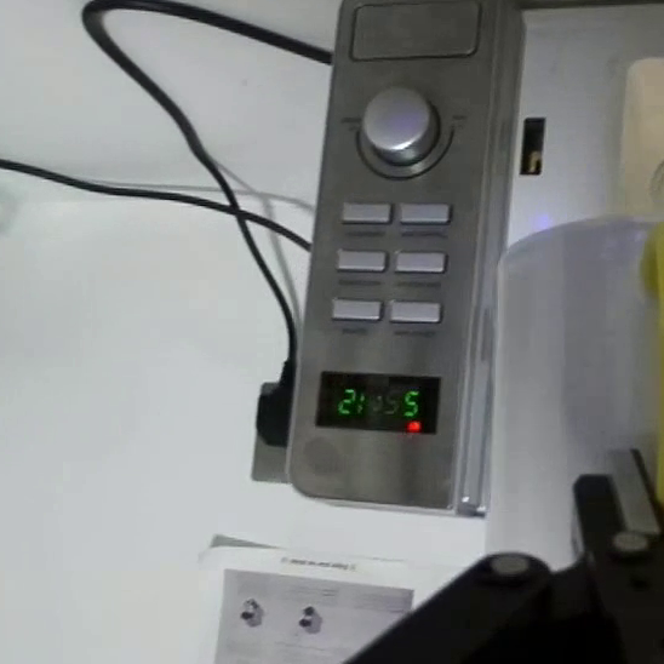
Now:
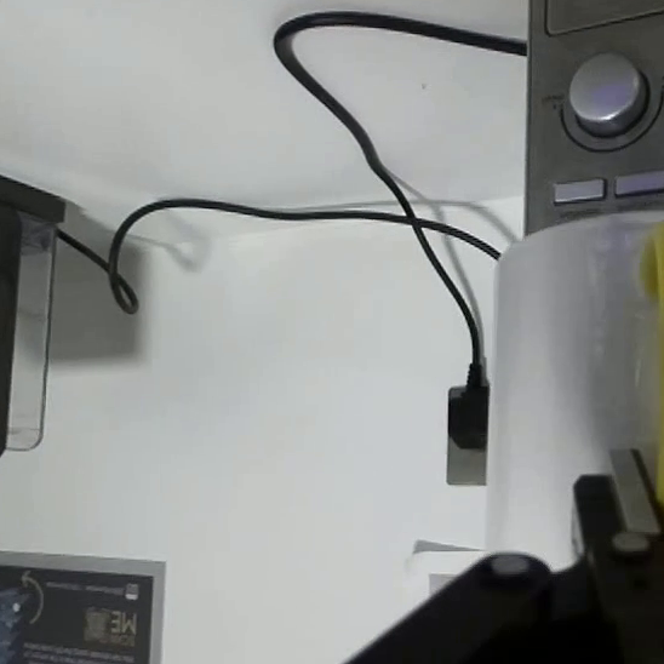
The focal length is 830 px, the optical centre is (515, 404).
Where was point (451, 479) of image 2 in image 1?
[256, 474]
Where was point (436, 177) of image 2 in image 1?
[259, 172]
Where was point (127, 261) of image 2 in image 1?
out of view
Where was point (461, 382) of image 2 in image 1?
[274, 378]
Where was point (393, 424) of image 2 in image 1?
[200, 414]
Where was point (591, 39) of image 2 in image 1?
[392, 70]
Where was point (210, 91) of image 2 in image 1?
[13, 52]
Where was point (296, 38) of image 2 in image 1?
[108, 16]
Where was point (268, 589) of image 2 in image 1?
[50, 576]
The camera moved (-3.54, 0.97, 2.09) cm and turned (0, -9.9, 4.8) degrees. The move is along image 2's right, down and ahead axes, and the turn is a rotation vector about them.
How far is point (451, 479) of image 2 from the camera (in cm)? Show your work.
Same point in image 1: (256, 474)
Lens distortion: small
Corrected for the turn = (256, 474) rotated by (0, 9.9, -4.8) degrees = (413, 486)
Shift in x = 413 - 451 = -38 px
Pixels from centre = 413 - 515 = -102 px
Depth = (focal length · move right - pixels from centre · move ahead) / shift = (830 · (-3.54) - (-102) · 2.09) / (-38) = (-2938.2 - (-213.18)) / (-38) = -2725.02 / (-38) = 71.7 cm
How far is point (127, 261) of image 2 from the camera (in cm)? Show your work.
Same point in image 1: out of view, so can't triangulate
Depth ≈ 91.4 cm
